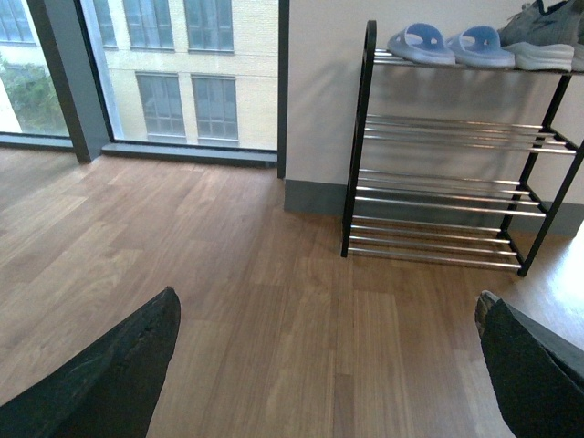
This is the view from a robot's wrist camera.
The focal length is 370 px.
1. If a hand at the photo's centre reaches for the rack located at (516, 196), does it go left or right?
right
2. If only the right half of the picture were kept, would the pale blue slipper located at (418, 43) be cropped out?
no
